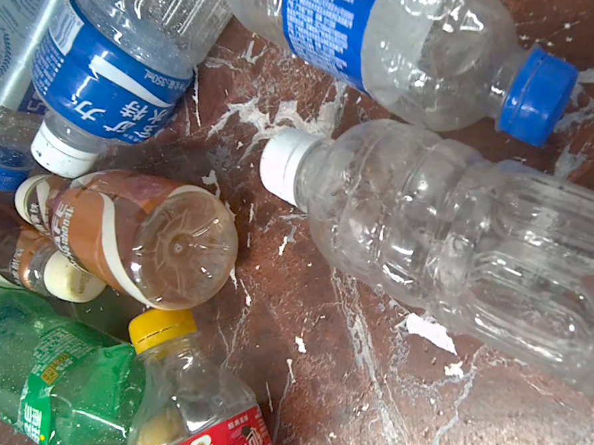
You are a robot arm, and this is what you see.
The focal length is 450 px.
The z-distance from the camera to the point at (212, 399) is 23 centimetres.
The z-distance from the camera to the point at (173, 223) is 23 centimetres.
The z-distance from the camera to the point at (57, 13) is 25 centimetres.
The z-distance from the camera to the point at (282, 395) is 25 centimetres.
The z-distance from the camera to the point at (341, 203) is 16 centimetres.
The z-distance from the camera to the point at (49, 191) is 31 centimetres.
